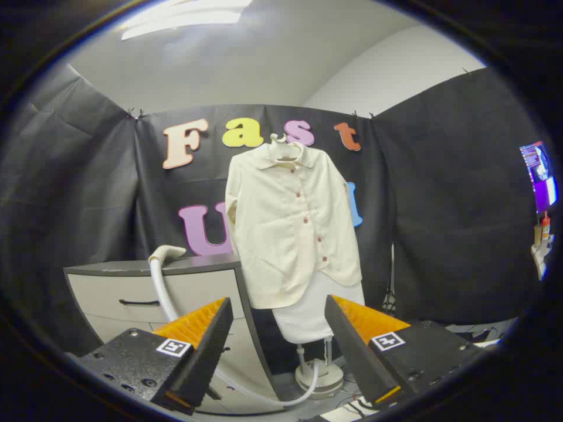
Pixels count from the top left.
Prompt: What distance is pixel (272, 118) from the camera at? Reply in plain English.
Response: From where the picture was taken, pixel (272, 118) is about 108.5 centimeters away.

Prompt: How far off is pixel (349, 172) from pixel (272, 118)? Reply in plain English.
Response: Between pixel (272, 118) and pixel (349, 172), the distance is 63.1 centimeters.

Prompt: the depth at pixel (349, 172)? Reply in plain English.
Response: Relative to the camera, pixel (349, 172) sits at a depth of 117.1 centimeters.

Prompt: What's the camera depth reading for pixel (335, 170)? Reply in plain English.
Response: The z-distance from the camera to pixel (335, 170) is 70.3 centimeters.

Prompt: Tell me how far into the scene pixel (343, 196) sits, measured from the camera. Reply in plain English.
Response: Pixel (343, 196) appears at a camera distance of 66.9 centimeters.

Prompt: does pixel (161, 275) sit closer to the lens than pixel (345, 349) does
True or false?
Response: False.

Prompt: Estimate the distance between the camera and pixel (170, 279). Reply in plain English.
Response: The depth at pixel (170, 279) is 33.9 centimeters.

